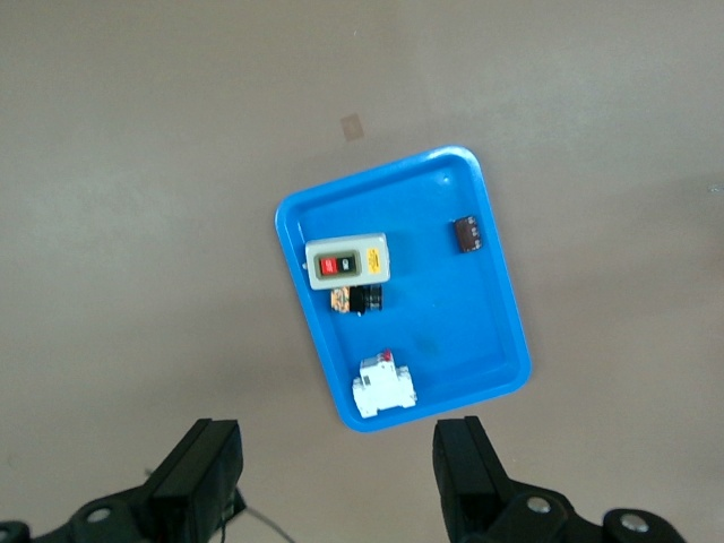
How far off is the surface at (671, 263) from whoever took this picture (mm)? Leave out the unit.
579
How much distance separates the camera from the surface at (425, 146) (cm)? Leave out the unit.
56.0
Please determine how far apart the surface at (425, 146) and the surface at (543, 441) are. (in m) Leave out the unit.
0.446
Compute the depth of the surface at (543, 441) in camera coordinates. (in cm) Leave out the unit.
62.6
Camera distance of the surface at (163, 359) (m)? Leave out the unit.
0.616
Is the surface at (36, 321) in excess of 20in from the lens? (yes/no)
Yes
